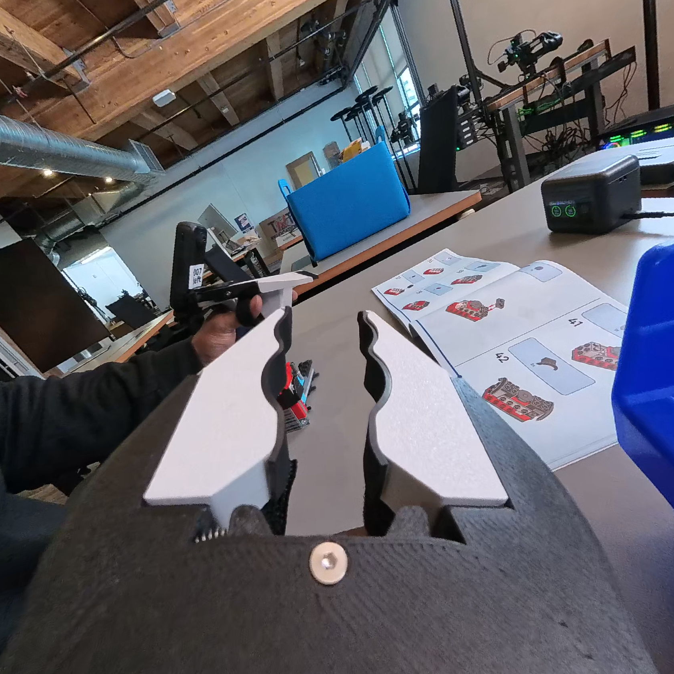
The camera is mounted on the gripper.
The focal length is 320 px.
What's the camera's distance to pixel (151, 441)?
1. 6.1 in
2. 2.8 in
2.
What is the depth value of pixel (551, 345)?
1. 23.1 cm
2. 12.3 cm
1.
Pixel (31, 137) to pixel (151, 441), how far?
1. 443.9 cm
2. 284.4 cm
1.
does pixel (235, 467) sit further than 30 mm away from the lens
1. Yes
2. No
1.
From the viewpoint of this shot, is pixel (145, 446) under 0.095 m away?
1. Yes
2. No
1.
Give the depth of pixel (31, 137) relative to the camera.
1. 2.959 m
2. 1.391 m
1.
